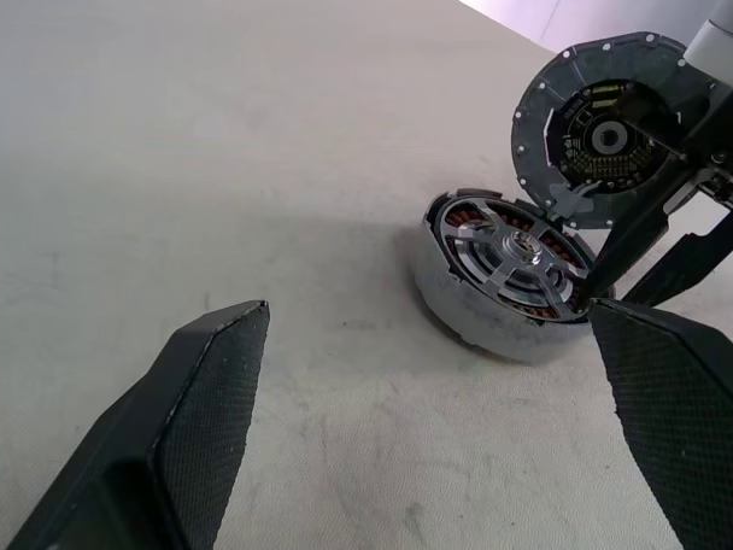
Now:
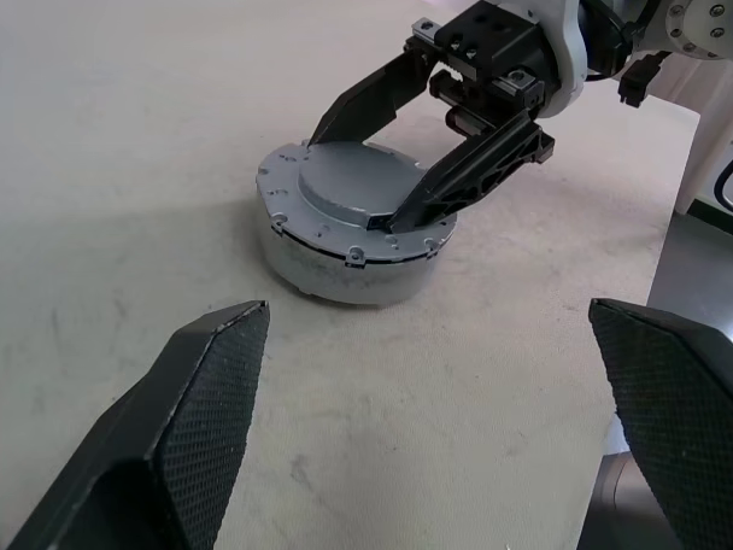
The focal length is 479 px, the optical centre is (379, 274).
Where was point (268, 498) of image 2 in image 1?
[379, 540]
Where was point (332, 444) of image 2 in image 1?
[448, 499]
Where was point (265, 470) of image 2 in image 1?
[380, 509]
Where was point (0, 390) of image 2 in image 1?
[151, 357]
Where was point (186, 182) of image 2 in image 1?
[337, 196]
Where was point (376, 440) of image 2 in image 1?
[494, 508]
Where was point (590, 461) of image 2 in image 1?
out of view
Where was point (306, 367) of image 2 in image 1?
[431, 409]
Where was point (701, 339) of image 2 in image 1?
on the gripper
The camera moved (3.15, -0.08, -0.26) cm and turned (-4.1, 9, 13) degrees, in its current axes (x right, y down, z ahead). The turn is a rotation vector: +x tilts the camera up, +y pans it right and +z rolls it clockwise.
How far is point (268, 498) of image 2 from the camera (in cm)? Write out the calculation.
Same point in image 1: (379, 540)
Lens distortion: small
Without the rotation = (379, 540) rotated by (4.1, -9, -13) degrees = (360, 499)
Disparity in x = 360 - 268 = 92 px
Pixels from centre = 360 - 379 = -19 px
Depth = (focal length * move right - pixels from centre * move ahead) / disparity = (479 * 3.15 - (-19) * (-0.26)) / 92 = (1508.85 - 4.94) / 92 = 1503.91 / 92 = 16.3 cm
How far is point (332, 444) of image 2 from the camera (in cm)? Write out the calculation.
Same point in image 1: (448, 499)
Lens distortion: small
Without the rotation = (448, 499) rotated by (4.1, -9, -13) degrees = (415, 443)
Disparity in x = 415 - 332 = 83 px
Pixels from centre = 415 - 379 = 36 px
Depth = (focal length * move right - pixels from centre * move ahead) / disparity = (479 * 3.15 - 36 * (-0.26)) / 83 = (1508.85 - (-9.36)) / 83 = 1518.21 / 83 = 18.3 cm
